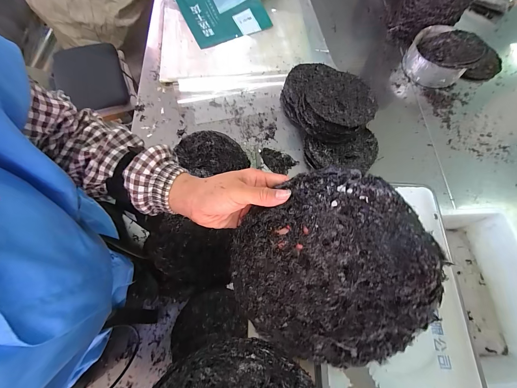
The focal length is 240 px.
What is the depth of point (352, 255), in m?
0.24
